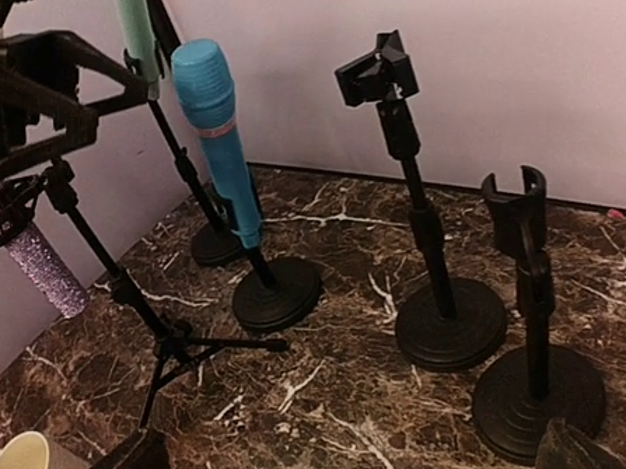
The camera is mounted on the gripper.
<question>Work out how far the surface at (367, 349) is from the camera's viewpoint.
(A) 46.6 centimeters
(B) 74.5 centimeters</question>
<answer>(A)</answer>
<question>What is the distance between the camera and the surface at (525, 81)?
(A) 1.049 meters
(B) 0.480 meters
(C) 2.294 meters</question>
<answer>(B)</answer>
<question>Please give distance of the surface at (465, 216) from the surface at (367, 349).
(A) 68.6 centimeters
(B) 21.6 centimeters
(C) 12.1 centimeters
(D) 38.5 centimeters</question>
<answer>(B)</answer>
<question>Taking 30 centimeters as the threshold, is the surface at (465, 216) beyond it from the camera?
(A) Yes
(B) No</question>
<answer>(A)</answer>
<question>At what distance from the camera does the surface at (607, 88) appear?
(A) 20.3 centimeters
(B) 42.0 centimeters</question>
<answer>(B)</answer>
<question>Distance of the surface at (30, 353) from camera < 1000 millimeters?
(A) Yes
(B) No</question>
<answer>(A)</answer>
